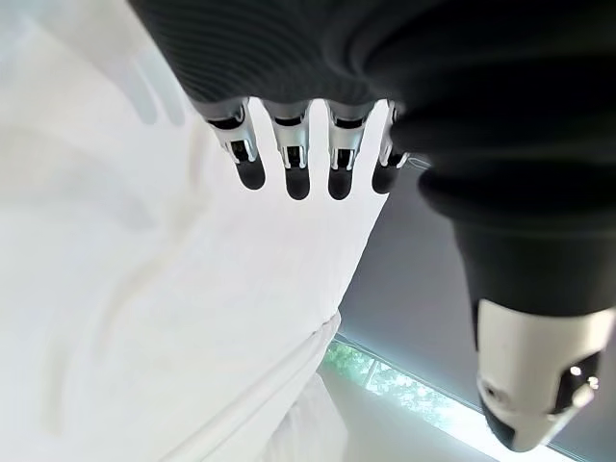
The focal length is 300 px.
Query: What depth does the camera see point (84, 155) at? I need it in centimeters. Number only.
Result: 15.2
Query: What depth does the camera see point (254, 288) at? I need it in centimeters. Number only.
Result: 39.0
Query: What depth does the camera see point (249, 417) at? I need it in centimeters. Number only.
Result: 57.4
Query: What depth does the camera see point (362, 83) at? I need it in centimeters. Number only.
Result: 6.9
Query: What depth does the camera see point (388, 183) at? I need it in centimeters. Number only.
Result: 16.4
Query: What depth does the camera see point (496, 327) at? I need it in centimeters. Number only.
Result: 6.7
